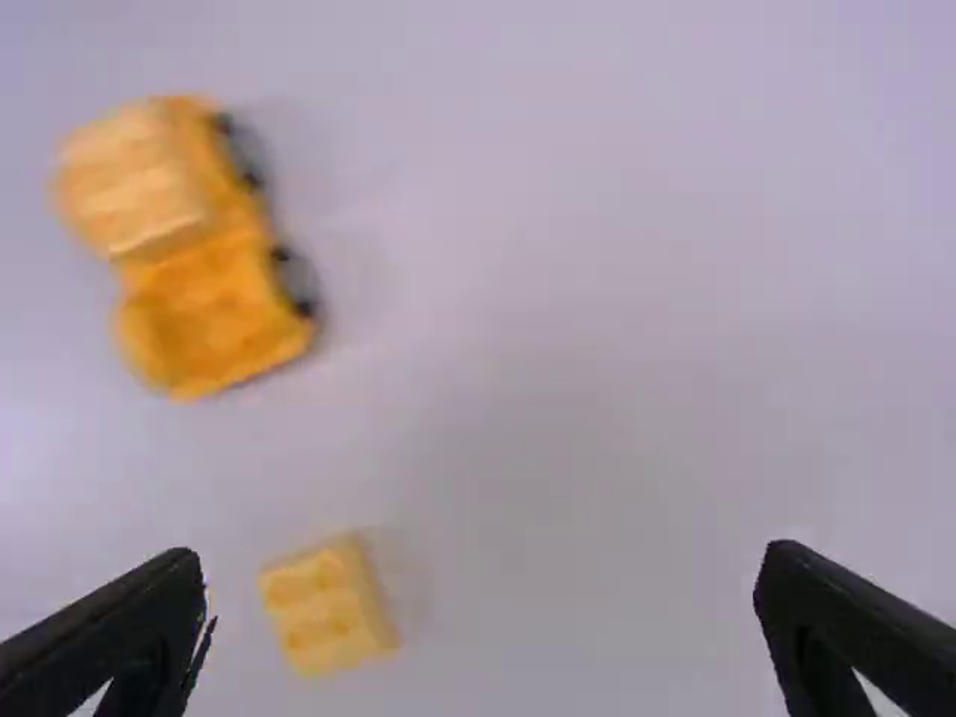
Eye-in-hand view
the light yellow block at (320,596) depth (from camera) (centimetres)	19.9
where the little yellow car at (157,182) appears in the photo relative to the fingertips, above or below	above
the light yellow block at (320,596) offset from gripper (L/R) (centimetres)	left 5.5
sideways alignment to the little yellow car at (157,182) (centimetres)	left 9.9
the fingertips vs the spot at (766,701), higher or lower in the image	higher
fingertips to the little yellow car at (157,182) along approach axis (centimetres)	11.2
